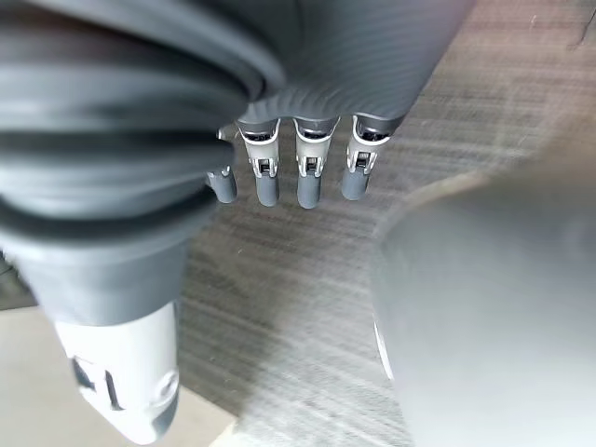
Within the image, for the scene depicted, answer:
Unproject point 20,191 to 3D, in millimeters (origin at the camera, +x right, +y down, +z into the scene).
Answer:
(-38, -7, 43)

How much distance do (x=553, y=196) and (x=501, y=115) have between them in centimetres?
52.8

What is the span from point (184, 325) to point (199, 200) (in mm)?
799

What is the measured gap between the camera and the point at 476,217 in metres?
0.117

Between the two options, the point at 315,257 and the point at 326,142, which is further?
the point at 315,257

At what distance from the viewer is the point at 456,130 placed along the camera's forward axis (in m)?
0.537

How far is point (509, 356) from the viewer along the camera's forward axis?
4.10 inches

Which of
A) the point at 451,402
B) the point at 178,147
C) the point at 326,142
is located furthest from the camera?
the point at 326,142

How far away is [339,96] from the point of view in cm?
8.9

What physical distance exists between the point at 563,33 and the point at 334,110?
658 millimetres

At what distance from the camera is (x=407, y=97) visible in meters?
0.100

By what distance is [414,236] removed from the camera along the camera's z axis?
13.1 cm

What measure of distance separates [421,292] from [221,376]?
0.737 meters

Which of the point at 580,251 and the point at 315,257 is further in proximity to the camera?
the point at 315,257

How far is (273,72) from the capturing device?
64 millimetres

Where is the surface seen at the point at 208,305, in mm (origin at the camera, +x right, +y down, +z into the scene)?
(-195, 172, 756)

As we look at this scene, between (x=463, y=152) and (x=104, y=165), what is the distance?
2.037 feet

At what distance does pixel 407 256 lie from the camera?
0.433 feet

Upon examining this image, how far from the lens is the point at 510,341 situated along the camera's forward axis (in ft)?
0.342

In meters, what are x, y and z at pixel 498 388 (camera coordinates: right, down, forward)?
(0.077, 0.054, 0.106)

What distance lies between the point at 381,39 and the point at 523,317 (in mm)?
101

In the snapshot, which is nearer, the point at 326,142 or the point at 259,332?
the point at 326,142

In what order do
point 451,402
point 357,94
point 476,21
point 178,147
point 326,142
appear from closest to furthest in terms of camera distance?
1. point 178,147
2. point 357,94
3. point 451,402
4. point 326,142
5. point 476,21
